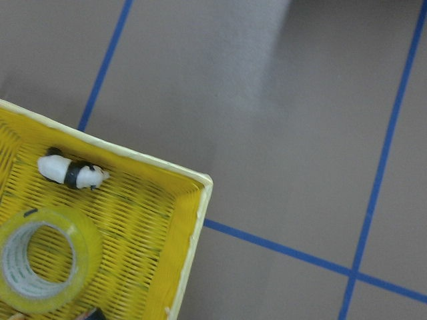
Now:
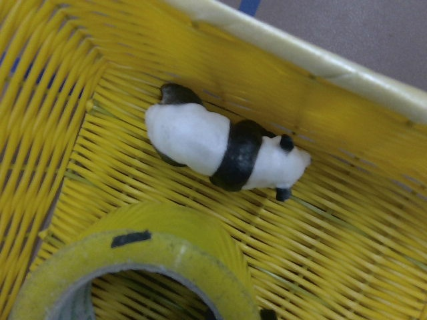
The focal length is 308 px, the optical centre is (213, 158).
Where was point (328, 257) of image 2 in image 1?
[128, 219]
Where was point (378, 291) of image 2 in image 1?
[149, 231]
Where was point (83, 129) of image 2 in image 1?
[11, 170]
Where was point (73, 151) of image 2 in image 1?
[6, 181]
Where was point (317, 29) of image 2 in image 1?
[118, 120]
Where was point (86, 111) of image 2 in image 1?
[13, 162]
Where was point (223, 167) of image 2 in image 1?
[66, 178]
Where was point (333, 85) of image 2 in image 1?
[96, 146]
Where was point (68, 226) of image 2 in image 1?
[3, 217]
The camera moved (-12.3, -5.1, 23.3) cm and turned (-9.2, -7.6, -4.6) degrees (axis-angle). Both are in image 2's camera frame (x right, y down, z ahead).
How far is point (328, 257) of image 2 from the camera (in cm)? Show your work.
In image 1: (128, 219)
Lens distortion: small
With the camera's turn undone = (128, 219) rotated by (9.2, 7.6, 4.6) degrees = (169, 163)
Disparity in x = 169 - 328 = -159 px
Pixels from centre = 169 - 213 = -44 px
Depth = (focal length · move right - pixels from centre · move ahead) / disparity = (308 · (-12.3) - (-44) · 23.3) / (-159) = (-3788.4 - (-1025.2)) / (-159) = -2763.2 / (-159) = 17.4 cm
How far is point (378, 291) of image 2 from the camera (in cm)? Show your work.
In image 1: (149, 231)
Lens distortion: small
With the camera's turn undone = (149, 231) rotated by (9.2, 7.6, 4.6) degrees = (188, 176)
Disparity in x = 188 - 378 = -190 px
Pixels from centre = 188 - 213 = -25 px
Depth = (focal length · move right - pixels from centre · move ahead) / disparity = (308 · (-12.3) - (-25) · 23.3) / (-190) = (-3788.4 - (-582.5)) / (-190) = -3205.9 / (-190) = 16.9 cm
